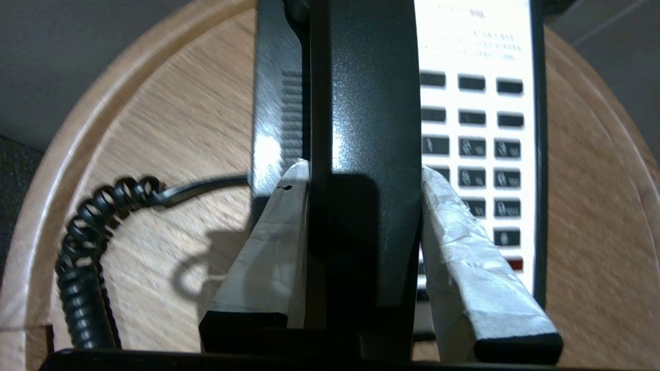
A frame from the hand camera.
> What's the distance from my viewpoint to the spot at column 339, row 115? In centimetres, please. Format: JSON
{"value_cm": 9.6}
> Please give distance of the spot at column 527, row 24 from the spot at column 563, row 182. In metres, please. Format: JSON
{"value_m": 0.113}
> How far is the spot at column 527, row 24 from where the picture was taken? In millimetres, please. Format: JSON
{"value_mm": 173}
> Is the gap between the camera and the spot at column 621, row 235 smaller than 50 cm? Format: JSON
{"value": true}
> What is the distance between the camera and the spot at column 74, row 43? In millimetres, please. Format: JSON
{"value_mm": 340}
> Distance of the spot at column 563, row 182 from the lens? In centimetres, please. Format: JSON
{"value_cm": 22.8}
